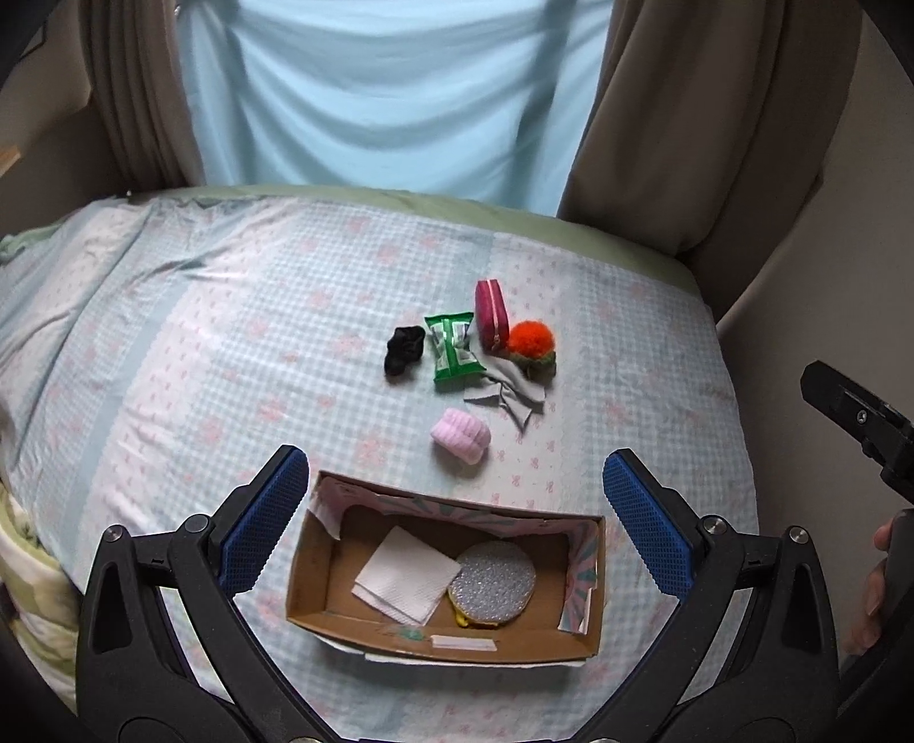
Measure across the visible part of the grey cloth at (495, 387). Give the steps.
Physical size ≈ 7.0 cm
Endpoints: (486, 402), (513, 363)
Apparent size = √((513 − 486)² + (402 − 363)²) = 47 px
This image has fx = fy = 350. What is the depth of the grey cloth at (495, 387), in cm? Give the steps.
Distance from the camera = focal length × physical size / apparent size = 350 × 7.0 / 47 = 52.1 cm
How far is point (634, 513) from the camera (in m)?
0.086
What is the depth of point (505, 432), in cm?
48.6
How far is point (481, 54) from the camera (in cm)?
64.3
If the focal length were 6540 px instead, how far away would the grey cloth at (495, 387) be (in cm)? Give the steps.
Distance from the camera = focal length × physical size / apparent size = 6540 × 7.0 / 47 = 974.0 cm
